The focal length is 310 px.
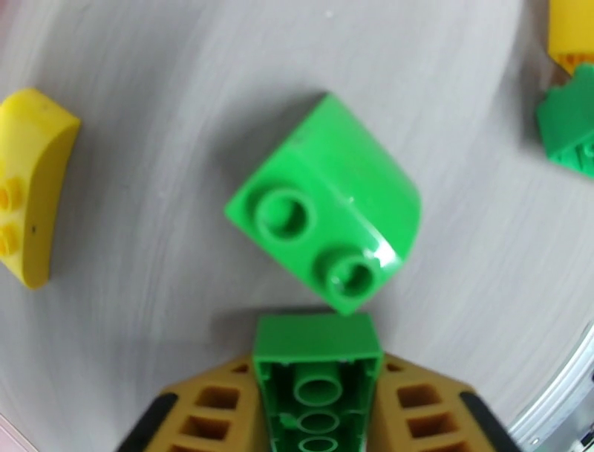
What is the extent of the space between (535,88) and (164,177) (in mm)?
118

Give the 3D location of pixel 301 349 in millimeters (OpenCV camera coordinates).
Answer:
(-2, 33, 73)

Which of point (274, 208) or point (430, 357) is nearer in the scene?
point (274, 208)

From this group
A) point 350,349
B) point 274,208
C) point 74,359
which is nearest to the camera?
point 274,208

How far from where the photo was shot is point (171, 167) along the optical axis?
0.074m

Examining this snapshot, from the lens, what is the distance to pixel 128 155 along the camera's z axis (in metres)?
0.072

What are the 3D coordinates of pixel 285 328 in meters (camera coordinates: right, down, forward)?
(-0.007, 0.030, 0.081)

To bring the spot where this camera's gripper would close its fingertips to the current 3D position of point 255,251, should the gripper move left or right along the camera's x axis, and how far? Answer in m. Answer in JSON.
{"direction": "left", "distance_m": 0.017}

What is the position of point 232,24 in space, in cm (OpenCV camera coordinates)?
(-1.9, -4.8, 6.4)

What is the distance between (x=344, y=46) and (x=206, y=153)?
44mm

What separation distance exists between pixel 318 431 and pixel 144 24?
0.126 metres

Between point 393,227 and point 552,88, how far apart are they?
87 millimetres

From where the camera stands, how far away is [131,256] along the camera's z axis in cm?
8.1

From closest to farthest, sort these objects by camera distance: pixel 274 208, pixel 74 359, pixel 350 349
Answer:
pixel 274 208
pixel 350 349
pixel 74 359

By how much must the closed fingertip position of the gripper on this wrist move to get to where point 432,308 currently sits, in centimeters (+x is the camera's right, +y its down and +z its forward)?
(3.8, -1.8, 0.5)

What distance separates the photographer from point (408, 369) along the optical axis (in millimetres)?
74

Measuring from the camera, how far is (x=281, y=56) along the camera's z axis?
6.8cm

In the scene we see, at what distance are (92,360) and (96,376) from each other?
12 millimetres

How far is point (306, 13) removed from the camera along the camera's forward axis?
0.212 ft

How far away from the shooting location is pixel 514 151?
3.16 inches

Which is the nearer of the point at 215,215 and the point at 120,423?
the point at 215,215

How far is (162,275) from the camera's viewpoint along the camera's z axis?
0.273 feet

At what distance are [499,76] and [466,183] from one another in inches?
1.42

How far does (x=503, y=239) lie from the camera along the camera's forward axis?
90 millimetres

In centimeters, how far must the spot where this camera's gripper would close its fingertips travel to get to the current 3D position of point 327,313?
1.9

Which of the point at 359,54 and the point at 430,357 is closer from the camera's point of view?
the point at 359,54

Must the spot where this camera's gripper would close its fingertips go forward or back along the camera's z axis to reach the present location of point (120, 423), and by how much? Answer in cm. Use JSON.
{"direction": "forward", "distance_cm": 1.8}
